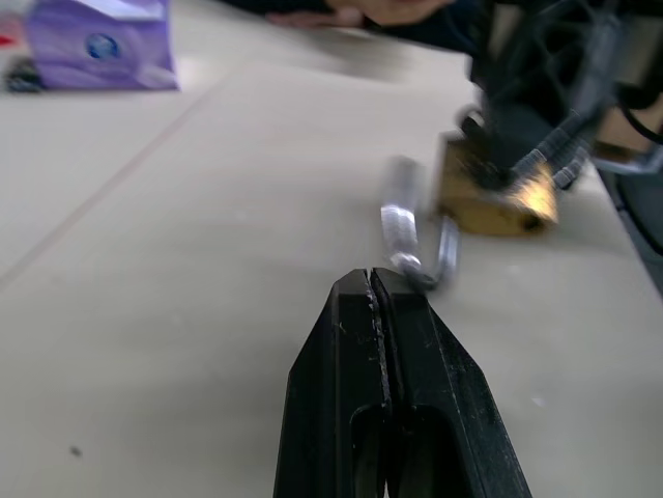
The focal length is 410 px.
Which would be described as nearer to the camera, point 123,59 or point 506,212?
point 506,212

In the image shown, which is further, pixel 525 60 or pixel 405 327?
pixel 525 60

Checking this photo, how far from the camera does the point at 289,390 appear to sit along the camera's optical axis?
0.063 m

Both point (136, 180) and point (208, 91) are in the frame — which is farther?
point (208, 91)

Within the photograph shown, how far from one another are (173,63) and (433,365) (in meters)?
0.414

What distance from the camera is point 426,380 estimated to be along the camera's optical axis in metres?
0.060

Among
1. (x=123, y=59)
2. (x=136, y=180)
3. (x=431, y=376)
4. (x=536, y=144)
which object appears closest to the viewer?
(x=431, y=376)

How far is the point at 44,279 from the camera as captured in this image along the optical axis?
21.7 centimetres

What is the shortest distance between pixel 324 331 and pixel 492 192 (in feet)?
0.132

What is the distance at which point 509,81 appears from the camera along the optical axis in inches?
3.42

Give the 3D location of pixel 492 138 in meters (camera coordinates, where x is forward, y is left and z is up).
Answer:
(0.081, -0.032, 0.022)

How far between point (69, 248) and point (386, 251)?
7.39 inches

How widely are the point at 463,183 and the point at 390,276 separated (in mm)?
23

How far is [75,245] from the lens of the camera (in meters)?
0.238

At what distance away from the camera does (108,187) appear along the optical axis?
28.1 centimetres

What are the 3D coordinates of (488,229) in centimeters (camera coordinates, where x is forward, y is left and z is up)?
(8.1, -3.1, 0.4)

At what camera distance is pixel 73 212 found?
10.21 inches

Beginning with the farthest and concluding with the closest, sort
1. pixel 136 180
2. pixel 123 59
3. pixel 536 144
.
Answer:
pixel 123 59 > pixel 136 180 > pixel 536 144

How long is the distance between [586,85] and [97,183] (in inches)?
11.57

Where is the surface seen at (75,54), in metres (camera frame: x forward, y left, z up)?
(0.355, 0.224, 0.173)

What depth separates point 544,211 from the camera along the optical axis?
0.076 metres

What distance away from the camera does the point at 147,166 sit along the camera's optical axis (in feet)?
1.003
